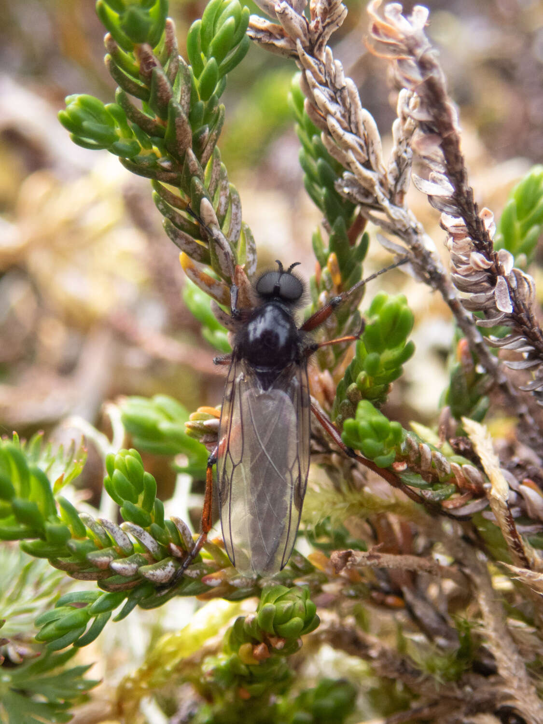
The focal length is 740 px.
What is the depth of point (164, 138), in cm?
2.5
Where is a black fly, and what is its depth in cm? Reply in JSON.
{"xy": [265, 422], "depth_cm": 3.2}
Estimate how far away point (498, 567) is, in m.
0.028
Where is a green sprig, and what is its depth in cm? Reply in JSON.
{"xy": [376, 355], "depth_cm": 2.5}
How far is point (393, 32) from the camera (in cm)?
2.2
